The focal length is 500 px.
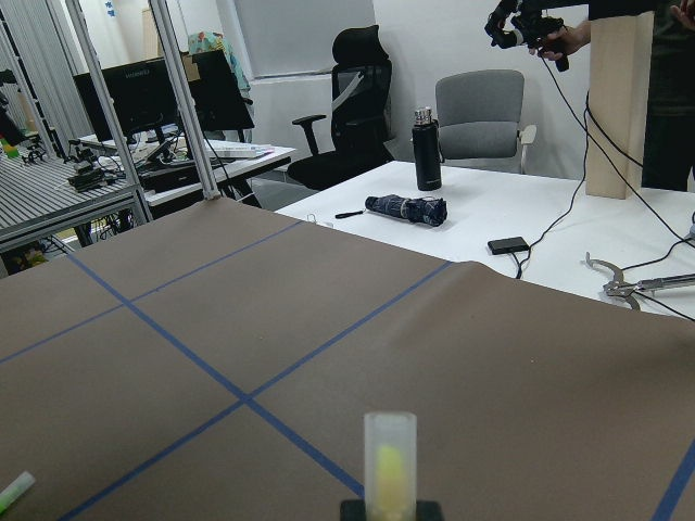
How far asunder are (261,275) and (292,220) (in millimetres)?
254

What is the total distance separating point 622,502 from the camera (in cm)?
40.1

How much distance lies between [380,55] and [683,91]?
6.505 ft

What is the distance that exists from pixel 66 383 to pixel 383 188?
1.054 metres

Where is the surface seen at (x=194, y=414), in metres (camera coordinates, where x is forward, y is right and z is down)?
(0.586, -0.179, 0.182)

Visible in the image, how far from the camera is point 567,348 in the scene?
0.578 metres

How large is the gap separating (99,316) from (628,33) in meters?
1.161

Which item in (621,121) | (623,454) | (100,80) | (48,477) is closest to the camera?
(623,454)

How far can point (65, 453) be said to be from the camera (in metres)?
0.562

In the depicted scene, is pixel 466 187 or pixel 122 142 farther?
pixel 122 142

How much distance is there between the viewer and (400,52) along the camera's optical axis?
9.694 feet

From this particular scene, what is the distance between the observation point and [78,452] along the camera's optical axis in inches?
22.06

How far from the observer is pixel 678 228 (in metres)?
1.002

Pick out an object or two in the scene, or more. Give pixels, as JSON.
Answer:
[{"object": "monitor", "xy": [121, 98]}]

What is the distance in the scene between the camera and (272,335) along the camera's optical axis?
70.8 cm

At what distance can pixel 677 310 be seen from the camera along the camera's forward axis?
2.515ft

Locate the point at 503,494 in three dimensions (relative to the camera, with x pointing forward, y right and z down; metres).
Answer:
(0.426, 0.133, 0.201)

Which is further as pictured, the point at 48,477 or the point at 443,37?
the point at 443,37
